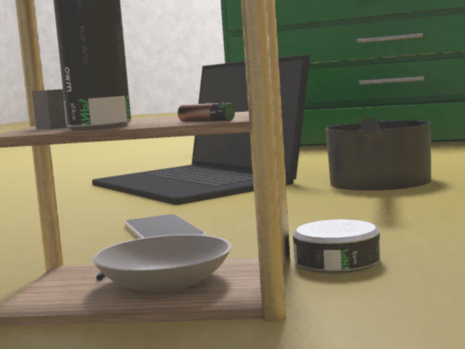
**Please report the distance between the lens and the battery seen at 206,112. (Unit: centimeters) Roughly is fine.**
54cm

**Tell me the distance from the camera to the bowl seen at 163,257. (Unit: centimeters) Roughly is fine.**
66cm

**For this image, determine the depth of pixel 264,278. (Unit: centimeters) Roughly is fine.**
52cm

